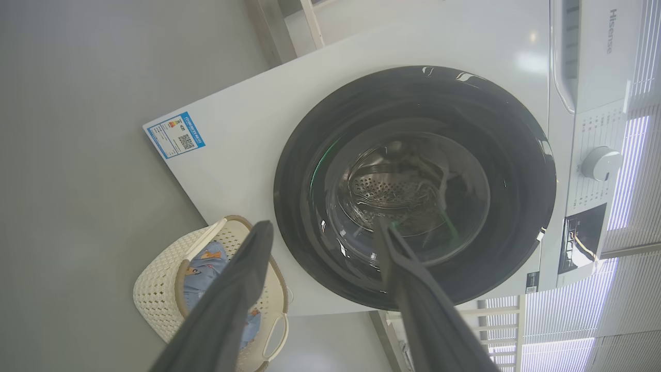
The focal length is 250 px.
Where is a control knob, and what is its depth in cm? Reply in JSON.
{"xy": [599, 164], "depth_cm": 38.9}
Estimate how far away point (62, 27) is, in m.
0.399
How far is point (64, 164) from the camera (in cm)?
37.2
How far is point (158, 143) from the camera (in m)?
0.496
